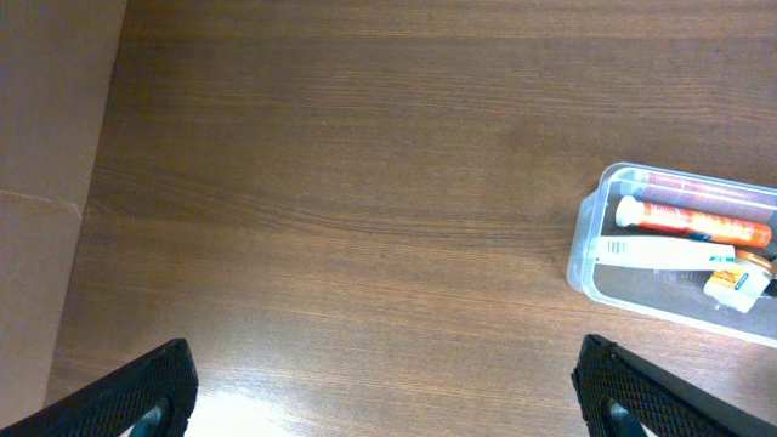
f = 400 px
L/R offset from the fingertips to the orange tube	right: 0.278 metres
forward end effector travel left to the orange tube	0.305 metres
